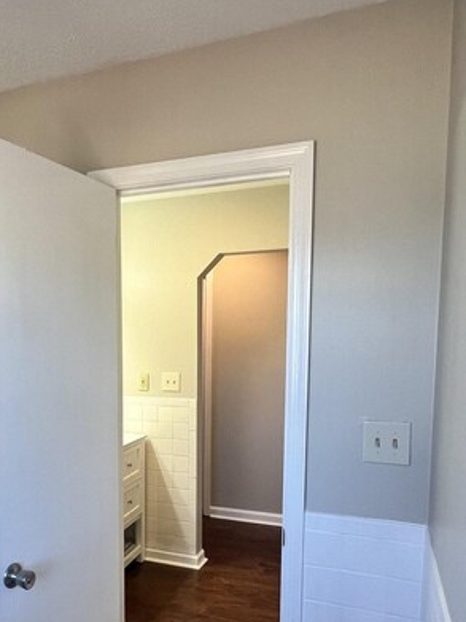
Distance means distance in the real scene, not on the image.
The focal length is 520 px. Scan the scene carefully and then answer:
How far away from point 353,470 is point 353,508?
112mm

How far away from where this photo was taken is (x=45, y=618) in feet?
4.13

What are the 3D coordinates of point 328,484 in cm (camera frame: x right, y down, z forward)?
(27, 52, 154)

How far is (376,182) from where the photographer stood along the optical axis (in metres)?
1.57

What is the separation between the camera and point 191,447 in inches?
130

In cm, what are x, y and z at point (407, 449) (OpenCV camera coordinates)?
(46, 40, 150)

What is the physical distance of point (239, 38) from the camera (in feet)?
5.52

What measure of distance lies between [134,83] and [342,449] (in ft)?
4.23

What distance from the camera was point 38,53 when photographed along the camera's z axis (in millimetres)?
1653

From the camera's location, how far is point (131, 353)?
3.42 metres

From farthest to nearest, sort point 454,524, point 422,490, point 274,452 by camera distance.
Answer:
point 274,452, point 422,490, point 454,524

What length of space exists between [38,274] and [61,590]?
0.90 metres

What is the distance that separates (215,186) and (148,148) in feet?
0.79

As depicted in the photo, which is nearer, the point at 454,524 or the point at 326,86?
the point at 454,524

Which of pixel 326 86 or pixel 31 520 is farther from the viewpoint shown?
pixel 326 86

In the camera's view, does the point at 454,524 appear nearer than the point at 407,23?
Yes

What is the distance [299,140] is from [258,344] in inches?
108

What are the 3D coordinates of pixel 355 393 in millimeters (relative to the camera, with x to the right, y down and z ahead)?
(328, 251, 1544)

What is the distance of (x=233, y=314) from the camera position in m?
4.33

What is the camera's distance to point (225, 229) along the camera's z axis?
10.8ft

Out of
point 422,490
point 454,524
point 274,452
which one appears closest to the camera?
point 454,524

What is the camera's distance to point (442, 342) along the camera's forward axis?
1.41 meters

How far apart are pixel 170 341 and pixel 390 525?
2081mm
